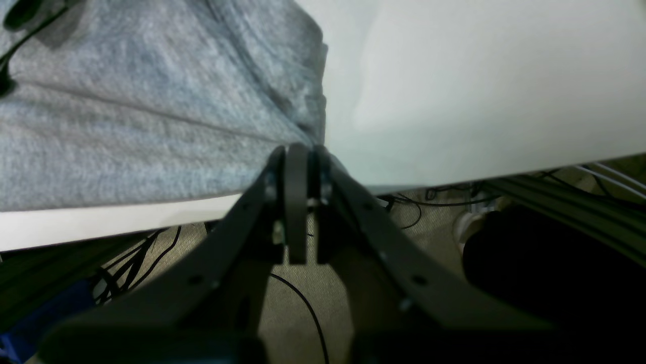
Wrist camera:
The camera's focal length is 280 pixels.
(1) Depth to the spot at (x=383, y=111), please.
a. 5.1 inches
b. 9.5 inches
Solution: a
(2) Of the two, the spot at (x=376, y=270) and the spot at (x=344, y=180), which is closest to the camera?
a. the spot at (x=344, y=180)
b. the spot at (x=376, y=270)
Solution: b
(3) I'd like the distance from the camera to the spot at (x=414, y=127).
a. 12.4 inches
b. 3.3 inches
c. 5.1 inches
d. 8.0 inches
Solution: c
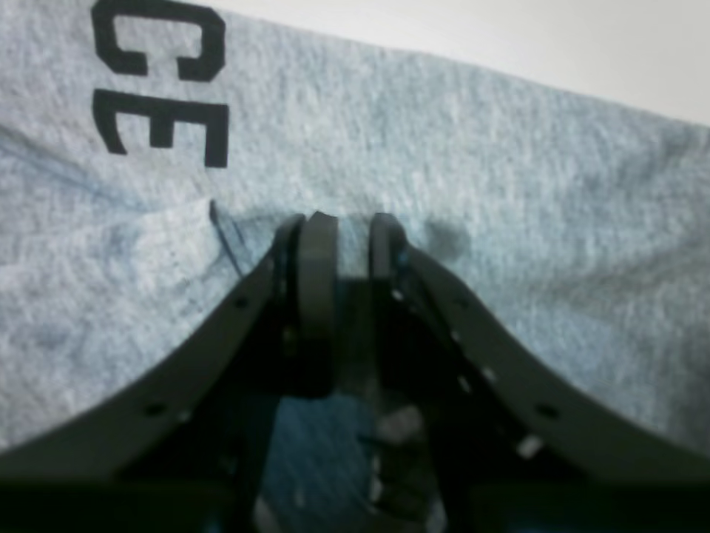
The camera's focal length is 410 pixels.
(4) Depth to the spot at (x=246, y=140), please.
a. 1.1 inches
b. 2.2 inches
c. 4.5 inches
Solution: c
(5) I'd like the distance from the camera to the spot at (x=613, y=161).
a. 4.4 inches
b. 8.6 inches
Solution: a
